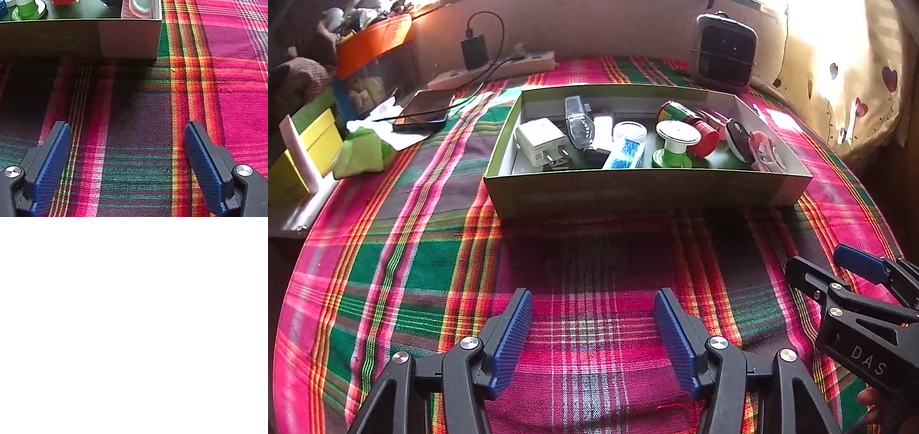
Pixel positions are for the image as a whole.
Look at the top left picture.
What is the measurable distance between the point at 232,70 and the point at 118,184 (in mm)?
106

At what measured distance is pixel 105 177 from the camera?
0.389ft

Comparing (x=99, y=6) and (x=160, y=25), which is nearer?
(x=160, y=25)

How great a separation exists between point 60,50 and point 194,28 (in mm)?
104

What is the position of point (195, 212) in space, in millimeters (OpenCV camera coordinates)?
(32, 55, 108)

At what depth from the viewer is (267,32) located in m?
0.171

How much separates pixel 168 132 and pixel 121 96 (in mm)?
36

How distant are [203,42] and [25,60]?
0.441ft

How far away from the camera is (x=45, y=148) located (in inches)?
3.65

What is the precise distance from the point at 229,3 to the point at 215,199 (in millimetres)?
184

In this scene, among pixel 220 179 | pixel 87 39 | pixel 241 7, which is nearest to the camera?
pixel 220 179

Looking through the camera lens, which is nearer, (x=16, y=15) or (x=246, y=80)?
(x=246, y=80)

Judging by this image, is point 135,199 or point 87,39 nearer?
point 135,199

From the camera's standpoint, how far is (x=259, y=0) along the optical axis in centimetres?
19.6

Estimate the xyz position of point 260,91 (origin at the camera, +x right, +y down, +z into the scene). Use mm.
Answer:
(88, -9, 143)

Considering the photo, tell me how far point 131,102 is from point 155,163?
0.040 metres

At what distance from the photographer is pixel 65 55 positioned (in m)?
0.152

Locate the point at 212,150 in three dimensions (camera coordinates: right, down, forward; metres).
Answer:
(0.033, 0.018, 0.092)

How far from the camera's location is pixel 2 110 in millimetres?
135

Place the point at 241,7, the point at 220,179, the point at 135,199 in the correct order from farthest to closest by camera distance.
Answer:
the point at 241,7, the point at 135,199, the point at 220,179

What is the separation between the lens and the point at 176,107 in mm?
138

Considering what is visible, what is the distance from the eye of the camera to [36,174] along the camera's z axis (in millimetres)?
77

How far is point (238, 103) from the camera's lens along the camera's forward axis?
13.9 centimetres
